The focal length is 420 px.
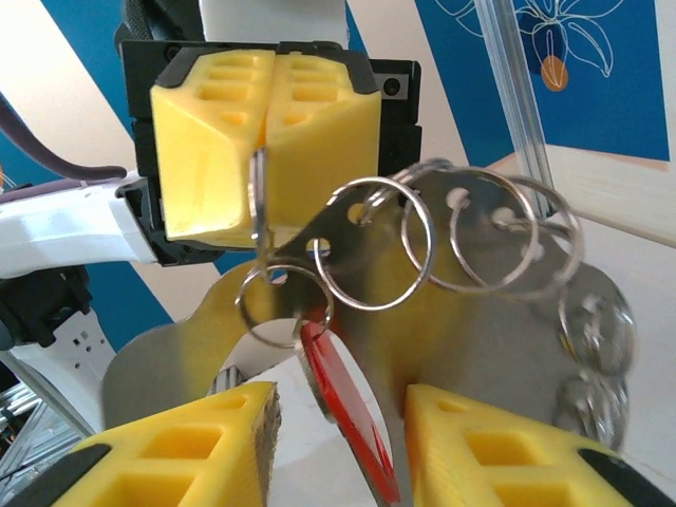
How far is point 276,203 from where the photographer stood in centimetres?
7.1

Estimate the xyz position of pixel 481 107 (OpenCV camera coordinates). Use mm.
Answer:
(273, -275, 776)

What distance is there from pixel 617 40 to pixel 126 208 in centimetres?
63.8

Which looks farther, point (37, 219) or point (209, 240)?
point (37, 219)

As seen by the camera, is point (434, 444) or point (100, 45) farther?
point (100, 45)

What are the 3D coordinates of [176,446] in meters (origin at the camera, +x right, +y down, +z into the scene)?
(-0.028, 0.034, 0.072)

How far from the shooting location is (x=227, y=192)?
7.3 centimetres

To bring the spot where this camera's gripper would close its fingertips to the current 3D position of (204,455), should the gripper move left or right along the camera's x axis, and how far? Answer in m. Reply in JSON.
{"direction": "left", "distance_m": 0.025}

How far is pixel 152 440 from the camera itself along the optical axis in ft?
0.218

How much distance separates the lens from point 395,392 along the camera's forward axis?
9.1 cm

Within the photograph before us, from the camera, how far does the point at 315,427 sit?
60.7cm

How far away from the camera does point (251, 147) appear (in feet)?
0.229

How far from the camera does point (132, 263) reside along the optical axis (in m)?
0.729

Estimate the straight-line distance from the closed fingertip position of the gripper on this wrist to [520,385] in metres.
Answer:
0.044

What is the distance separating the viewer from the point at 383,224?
0.278 feet

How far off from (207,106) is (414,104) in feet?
0.304

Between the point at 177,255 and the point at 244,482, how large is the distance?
0.226 meters

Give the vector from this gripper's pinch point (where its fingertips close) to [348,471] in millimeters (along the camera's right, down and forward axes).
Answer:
(14, 241, 426)

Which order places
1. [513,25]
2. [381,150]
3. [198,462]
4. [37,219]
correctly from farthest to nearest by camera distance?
[513,25], [37,219], [381,150], [198,462]

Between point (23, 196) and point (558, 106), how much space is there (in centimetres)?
76.6

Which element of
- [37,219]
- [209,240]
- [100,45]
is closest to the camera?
[209,240]

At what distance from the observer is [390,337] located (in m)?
0.090

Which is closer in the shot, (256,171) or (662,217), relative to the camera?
(256,171)

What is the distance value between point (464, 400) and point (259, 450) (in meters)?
0.040

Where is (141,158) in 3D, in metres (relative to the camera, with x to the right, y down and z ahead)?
(-0.067, -0.033, 0.143)

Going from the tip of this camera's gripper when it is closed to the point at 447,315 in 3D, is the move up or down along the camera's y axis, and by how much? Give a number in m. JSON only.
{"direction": "up", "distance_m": 0.020}
